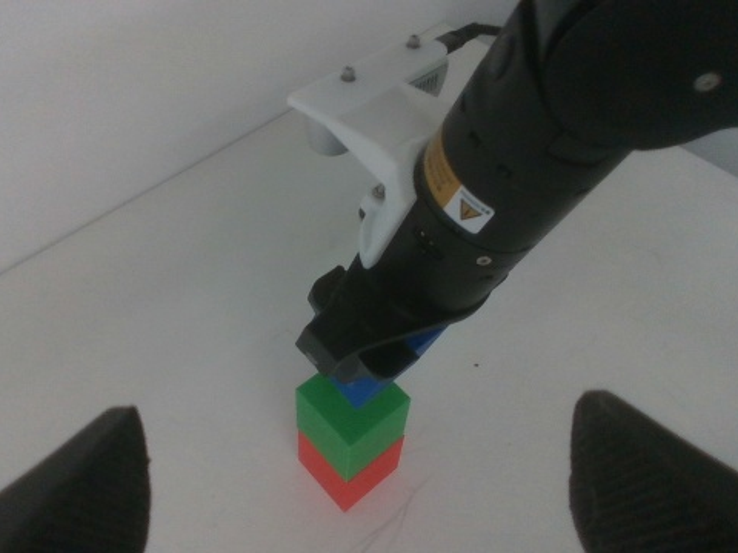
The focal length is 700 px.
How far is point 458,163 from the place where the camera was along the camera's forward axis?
0.231m

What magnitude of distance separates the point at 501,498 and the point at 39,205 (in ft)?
1.476

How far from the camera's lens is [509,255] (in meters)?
0.258

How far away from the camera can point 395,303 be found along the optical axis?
29.9 centimetres

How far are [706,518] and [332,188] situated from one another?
656mm

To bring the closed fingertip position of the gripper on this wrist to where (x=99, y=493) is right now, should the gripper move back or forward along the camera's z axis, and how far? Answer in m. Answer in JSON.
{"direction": "back", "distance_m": 0.023}

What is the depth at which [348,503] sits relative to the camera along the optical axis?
1.589 feet

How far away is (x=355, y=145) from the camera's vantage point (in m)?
0.269

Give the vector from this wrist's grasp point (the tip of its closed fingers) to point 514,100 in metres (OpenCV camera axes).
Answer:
(0.043, -0.082, 0.084)

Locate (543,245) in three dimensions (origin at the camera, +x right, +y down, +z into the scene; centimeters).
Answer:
(16.6, -3.0, 67.1)

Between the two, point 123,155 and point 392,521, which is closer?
point 392,521

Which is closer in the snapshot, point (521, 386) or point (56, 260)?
point (521, 386)

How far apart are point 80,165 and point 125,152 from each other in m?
0.044

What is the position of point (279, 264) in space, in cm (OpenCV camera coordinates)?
(-8.5, -1.1, 65.6)

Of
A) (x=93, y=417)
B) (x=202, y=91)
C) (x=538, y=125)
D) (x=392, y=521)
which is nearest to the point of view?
(x=538, y=125)

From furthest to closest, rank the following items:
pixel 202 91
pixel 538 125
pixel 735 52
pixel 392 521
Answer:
pixel 202 91 > pixel 392 521 > pixel 538 125 > pixel 735 52

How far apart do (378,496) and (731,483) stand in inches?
17.20

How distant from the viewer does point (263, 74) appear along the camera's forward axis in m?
0.713

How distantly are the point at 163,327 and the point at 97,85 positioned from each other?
0.695 ft

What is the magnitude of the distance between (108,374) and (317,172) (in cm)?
30.2

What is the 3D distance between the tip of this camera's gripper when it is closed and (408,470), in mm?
414

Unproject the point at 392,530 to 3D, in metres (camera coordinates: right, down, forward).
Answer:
(0.016, 0.177, 0.486)

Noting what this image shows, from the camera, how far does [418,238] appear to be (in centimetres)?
26.5

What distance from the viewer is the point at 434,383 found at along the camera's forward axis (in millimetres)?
569

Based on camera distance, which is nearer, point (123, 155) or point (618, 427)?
point (618, 427)

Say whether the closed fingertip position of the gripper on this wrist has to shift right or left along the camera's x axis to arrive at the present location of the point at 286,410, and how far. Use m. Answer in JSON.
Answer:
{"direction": "left", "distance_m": 0.064}

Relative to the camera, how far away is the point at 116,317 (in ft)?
1.990
